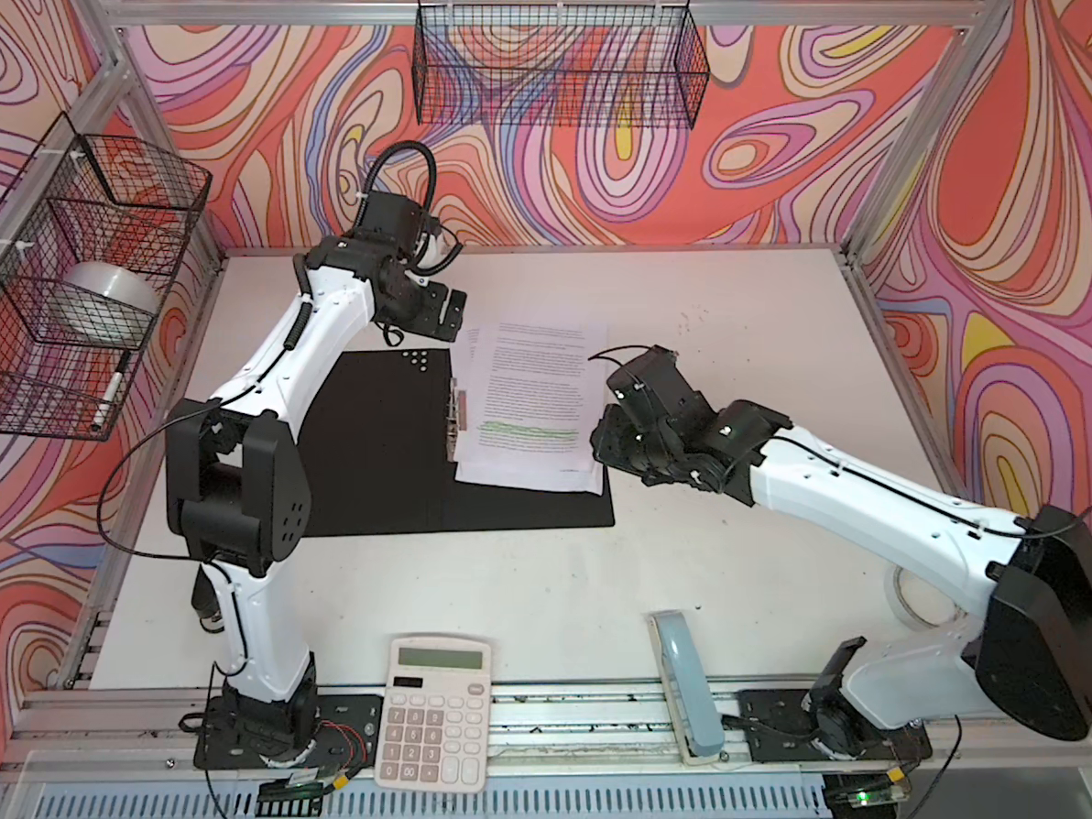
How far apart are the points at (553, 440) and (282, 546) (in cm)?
51.8
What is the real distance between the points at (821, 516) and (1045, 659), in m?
0.155
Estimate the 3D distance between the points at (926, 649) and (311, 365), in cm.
56.1
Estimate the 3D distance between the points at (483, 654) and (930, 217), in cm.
93.7
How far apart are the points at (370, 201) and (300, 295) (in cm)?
17.0
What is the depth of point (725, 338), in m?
1.120
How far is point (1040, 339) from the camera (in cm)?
84.5
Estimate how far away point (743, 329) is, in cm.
112.7
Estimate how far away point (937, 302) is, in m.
1.045
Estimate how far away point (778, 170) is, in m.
1.159
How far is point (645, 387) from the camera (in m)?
0.634
